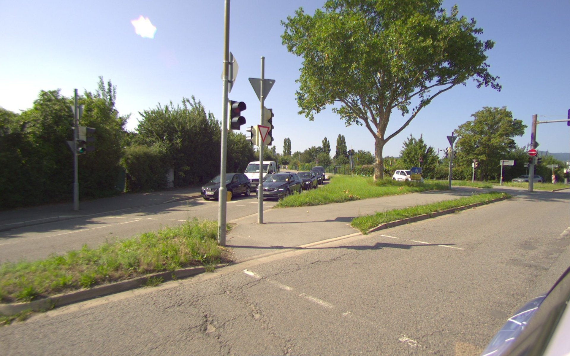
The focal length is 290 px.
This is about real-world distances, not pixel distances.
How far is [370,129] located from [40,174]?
19.7 m

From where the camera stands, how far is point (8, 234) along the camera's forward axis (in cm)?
838

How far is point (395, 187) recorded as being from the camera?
67.1 ft

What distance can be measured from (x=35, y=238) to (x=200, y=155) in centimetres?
1638

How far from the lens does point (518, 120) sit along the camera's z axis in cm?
4819

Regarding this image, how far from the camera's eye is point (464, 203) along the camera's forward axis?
1268cm

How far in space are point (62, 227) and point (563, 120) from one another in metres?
34.5

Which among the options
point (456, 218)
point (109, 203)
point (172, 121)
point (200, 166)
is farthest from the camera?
point (200, 166)

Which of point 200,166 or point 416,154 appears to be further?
point 416,154

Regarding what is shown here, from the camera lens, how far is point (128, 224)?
9400 mm

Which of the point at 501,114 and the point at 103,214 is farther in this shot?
the point at 501,114

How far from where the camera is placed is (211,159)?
24.8 meters

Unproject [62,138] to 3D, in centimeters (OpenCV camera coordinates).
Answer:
(-943, -149, 1272)

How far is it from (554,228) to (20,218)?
16.7 m

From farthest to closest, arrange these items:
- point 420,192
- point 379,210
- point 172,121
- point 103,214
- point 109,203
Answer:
point 172,121 > point 420,192 > point 109,203 > point 103,214 > point 379,210

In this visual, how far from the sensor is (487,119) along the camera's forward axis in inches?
1859

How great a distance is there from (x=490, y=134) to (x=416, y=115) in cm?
3373

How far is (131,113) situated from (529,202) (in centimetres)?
2106

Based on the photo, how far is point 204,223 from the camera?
8128mm

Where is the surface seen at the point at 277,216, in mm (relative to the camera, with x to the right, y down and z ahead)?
(-140, 1413, 10343)

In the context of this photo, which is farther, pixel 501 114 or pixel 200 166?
pixel 501 114

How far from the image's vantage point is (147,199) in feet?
51.5

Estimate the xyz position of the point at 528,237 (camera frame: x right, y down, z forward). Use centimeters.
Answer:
(583, 142, 694)
